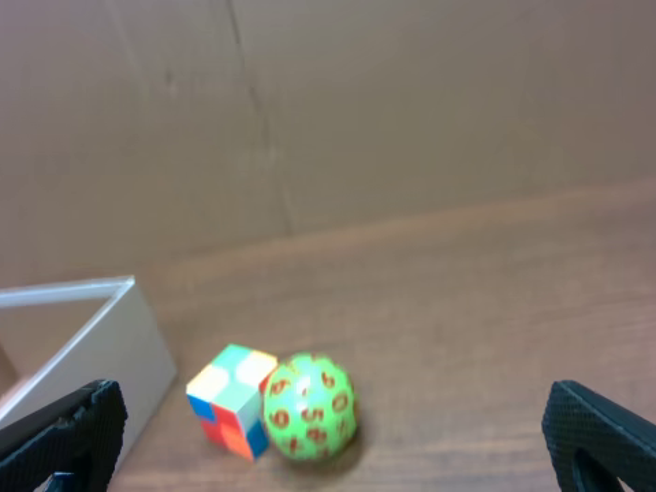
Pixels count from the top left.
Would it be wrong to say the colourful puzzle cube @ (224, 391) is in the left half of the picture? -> no
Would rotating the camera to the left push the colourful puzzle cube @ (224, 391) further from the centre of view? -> no
